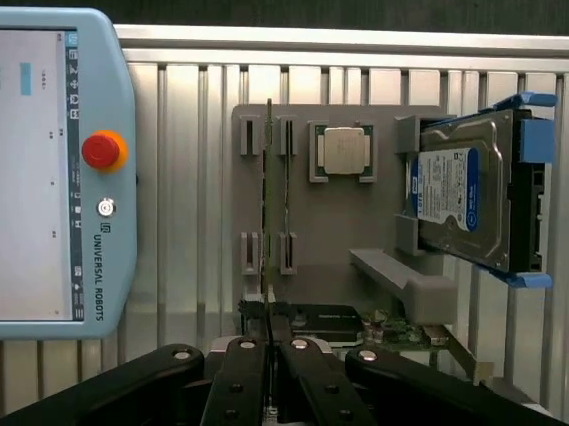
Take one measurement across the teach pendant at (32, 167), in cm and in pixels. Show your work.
True size ≈ 29.3 cm
Edges: (32, 338), (33, 7)
Size in pixels = √((33 - 32)² + (338 - 7)²) = 331 px
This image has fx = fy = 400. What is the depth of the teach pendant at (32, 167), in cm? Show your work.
Depth = focal length · true size / size in pixels = 400 · 29.3 / 331 = 35.4 cm
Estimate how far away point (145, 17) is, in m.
1.215
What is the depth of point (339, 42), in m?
0.386
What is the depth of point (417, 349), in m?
0.317
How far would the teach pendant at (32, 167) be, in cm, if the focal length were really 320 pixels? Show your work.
Depth = focal length · true size / size in pixels = 320 · 29.3 / 331 = 28.3 cm
